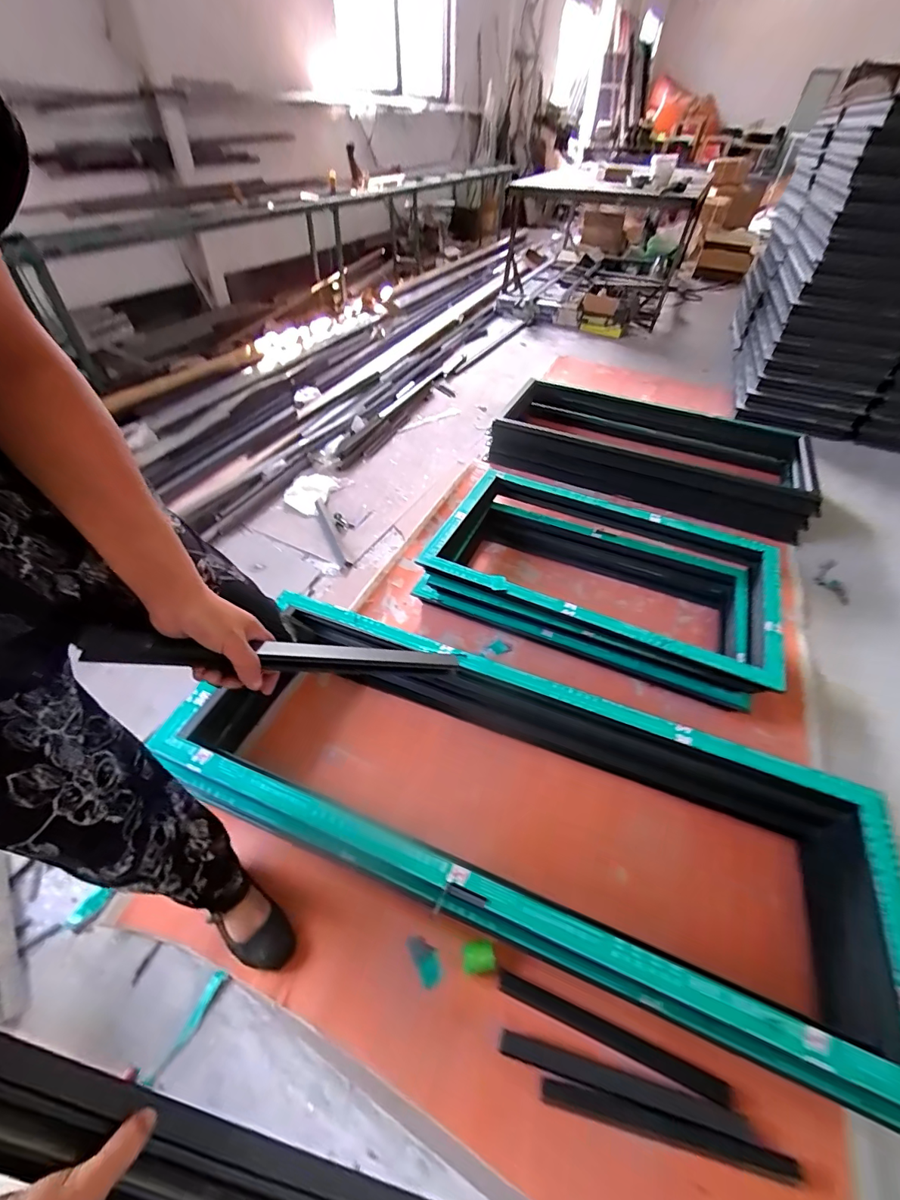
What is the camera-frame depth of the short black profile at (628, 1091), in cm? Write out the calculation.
Edges: (500, 1040), (753, 1131)
Real span across the line of sight ≈ 44.0 cm
Span in the image = √((753 − 500)² + (1131 − 1040)²) = 269 px
Focal length ≈ 450 px
Distance from the camera = focal length × real span ÷ span in the image = 450 × 44.0 ÷ 269 = 73.6 cm
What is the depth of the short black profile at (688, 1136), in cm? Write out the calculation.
Edges: (540, 1085), (801, 1172)
Real span across the line of sight ≈ 42.8 cm
Span in the image = √((801 − 540)² + (1172 − 1085)²) = 275 px
Distance from the camera = focal length × real span ÷ span in the image = 450 × 42.8 ÷ 275 = 70.0 cm
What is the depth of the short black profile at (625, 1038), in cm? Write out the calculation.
Edges: (498, 976), (732, 1098)
Real span across the line of sight ≈ 45.7 cm
Span in the image = √((732 − 498)² + (1098 − 976)²) = 264 px
Distance from the camera = focal length × real span ÷ span in the image = 450 × 45.7 ÷ 264 = 77.9 cm
